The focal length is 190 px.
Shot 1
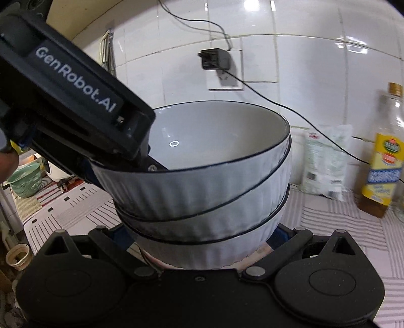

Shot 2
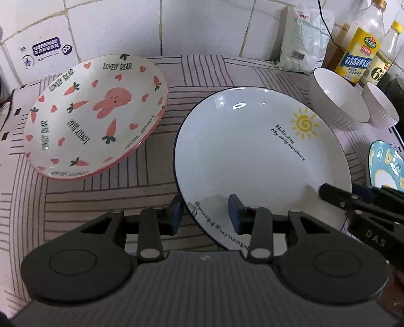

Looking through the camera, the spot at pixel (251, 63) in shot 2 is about 31.2 cm away.
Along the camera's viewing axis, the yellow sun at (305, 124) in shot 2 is 21.6 cm out.
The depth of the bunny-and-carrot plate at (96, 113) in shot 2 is 21.0 cm.
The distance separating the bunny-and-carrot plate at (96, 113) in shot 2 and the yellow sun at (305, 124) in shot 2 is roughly 26.9 cm.
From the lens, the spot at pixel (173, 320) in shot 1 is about 3.7 cm away.
